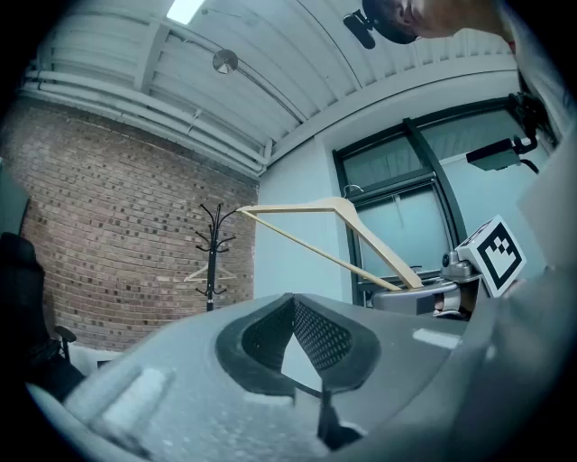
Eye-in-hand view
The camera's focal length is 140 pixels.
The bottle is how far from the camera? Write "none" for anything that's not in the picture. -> none
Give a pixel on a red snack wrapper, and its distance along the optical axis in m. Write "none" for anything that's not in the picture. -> none
Guess how far the spot at x=373, y=151 is from the lens. -> 1.213 meters
What distance separates the rack from the camera? Write "none" for anything that's not in the picture. -> 0.909 meters
